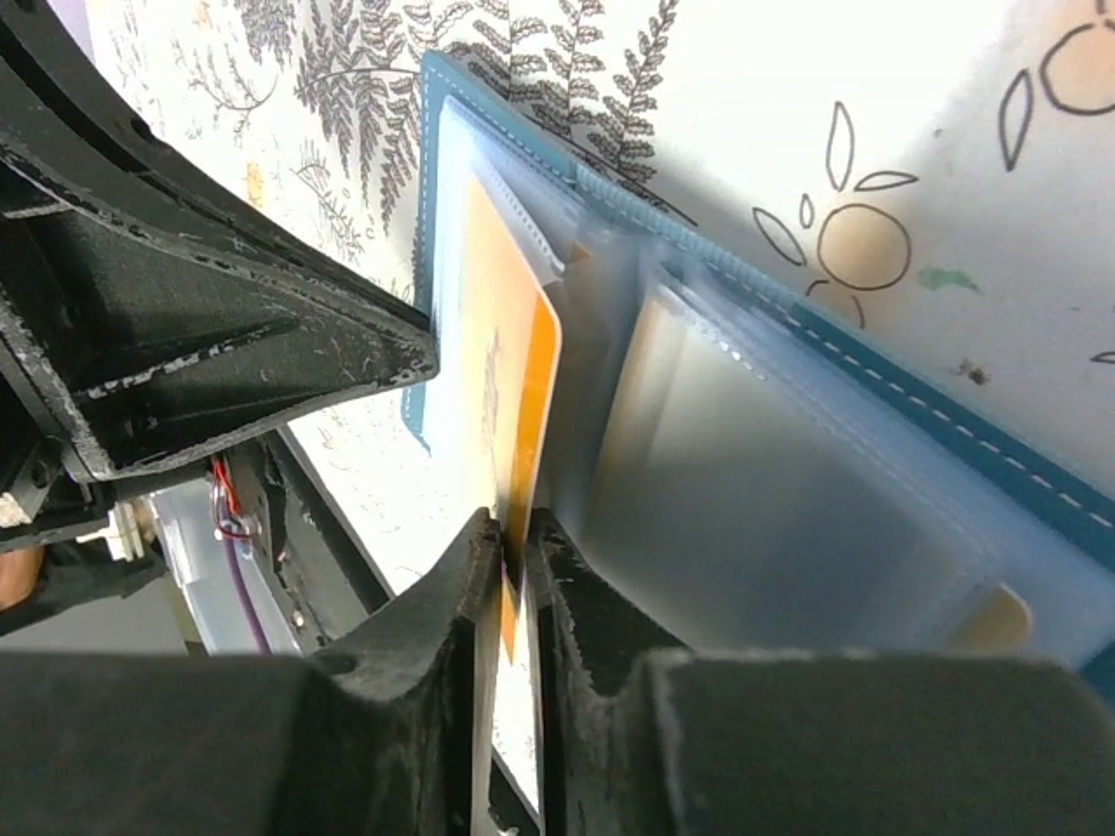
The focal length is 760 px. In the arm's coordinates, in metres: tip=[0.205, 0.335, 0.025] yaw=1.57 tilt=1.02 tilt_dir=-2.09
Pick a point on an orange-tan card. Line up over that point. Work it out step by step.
Orange-tan card: at (507, 317)
Going straight down, the gripper lands at: (591, 489)
Error right in the picture ≈ 0.001 m
Error up in the picture ≈ 0.041 m
Picture right, in the arm's axes = (cos(yaw), sin(yaw)) = (cos(1.57), sin(1.57)) = (0.001, 1.000)
Picture up, in the arm's axes = (-sin(yaw), cos(yaw)) = (-1.000, 0.001)
Move = error right · picture right + error up · picture up = 0.001 · (0.001, 1.000) + 0.041 · (-1.000, 0.001) = (-0.041, 0.001) m
New position = tip + move = (0.205, 0.335) + (-0.041, 0.001) = (0.164, 0.336) m
Length of the move = √((-0.041)² + 0.001²) = 0.041 m
Lined up before the move (within 0.02 m)? 0.041 ≥ 0.02, so no
